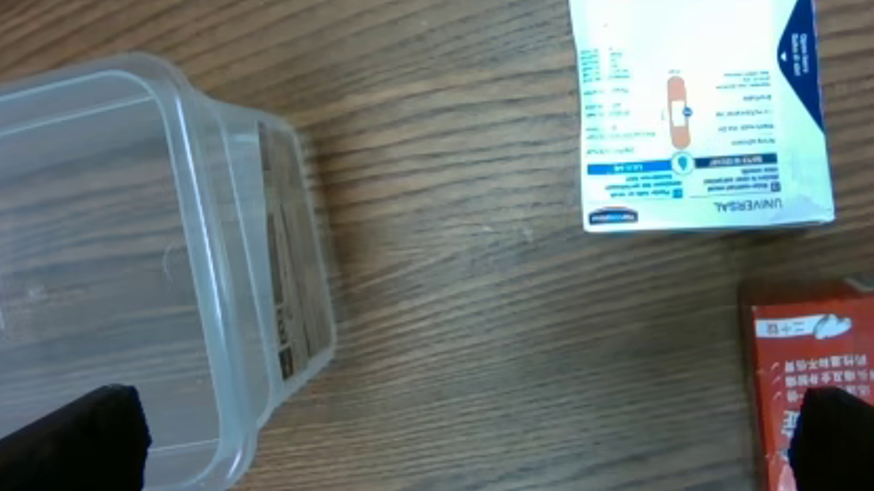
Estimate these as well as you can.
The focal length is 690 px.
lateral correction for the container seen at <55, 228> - left
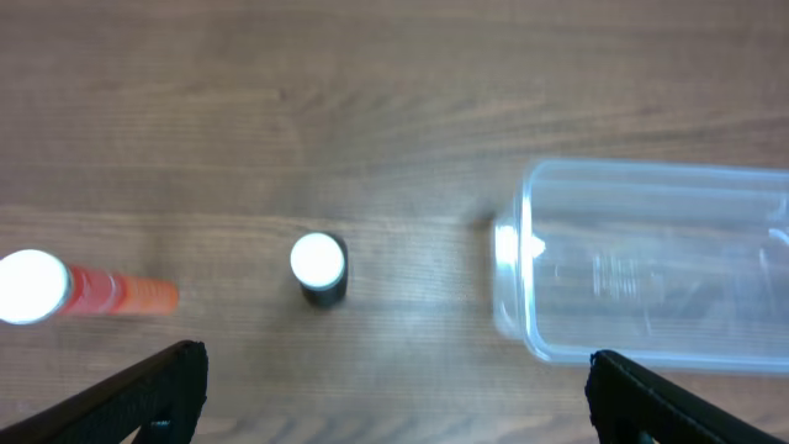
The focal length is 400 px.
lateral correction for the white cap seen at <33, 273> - left
